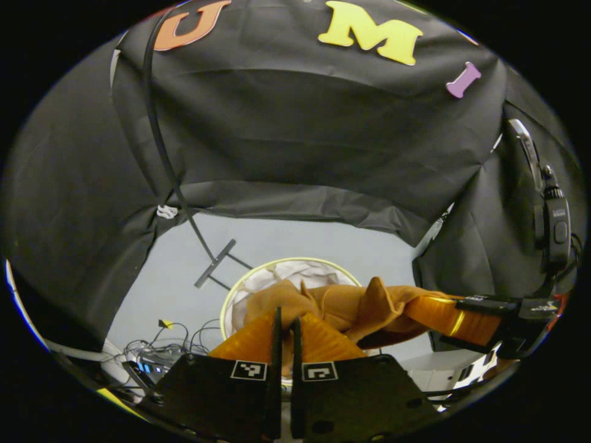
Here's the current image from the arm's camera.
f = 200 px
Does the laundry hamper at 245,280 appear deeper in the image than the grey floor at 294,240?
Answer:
No
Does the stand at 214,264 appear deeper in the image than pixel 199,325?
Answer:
Yes
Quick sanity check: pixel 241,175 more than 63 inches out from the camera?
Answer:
No
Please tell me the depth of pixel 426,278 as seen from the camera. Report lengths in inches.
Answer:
Pixel 426,278 sits about 28.1 inches away.
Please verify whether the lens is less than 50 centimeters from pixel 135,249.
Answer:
No
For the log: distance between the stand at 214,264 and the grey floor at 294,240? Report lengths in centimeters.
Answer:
It's about 38.8 centimeters.
